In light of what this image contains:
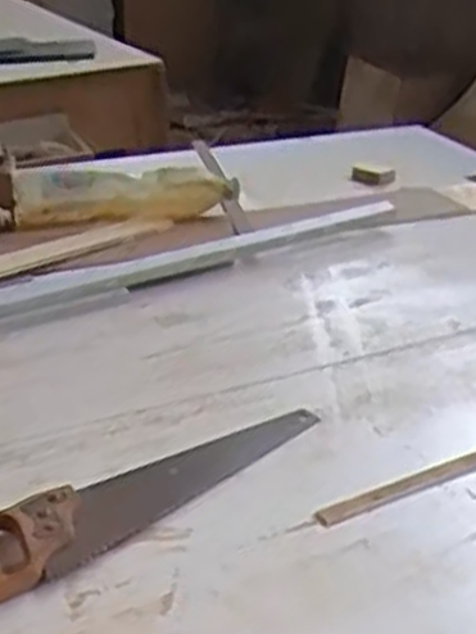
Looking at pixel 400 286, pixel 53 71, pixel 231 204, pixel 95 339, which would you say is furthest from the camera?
pixel 53 71

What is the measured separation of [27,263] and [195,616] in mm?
705

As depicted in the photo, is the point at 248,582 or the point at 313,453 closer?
the point at 248,582

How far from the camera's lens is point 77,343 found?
118.0 centimetres

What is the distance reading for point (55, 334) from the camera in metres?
1.198

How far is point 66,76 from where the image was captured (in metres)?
2.684

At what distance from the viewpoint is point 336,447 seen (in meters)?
0.975

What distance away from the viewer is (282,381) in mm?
1080

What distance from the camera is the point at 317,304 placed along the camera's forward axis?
4.088 ft

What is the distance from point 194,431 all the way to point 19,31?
81.82 inches

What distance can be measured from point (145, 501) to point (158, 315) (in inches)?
15.26

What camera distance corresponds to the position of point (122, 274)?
129.9 centimetres

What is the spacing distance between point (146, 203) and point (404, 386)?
1.904 ft

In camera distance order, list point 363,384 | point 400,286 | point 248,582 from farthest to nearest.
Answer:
point 400,286
point 363,384
point 248,582

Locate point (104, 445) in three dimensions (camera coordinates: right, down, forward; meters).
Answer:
(-0.126, 0.122, 0.960)

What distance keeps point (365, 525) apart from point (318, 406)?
18.9cm

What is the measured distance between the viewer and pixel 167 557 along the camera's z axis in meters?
0.825

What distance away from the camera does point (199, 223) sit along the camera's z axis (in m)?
1.517

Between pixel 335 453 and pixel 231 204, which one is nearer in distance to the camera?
pixel 335 453

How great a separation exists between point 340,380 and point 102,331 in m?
0.297

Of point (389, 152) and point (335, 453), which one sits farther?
point (389, 152)

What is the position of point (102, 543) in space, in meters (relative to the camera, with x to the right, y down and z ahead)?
(-0.111, 0.184, 0.828)

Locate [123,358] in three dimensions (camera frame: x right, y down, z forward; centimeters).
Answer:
(-12.6, 4.6, 112.5)
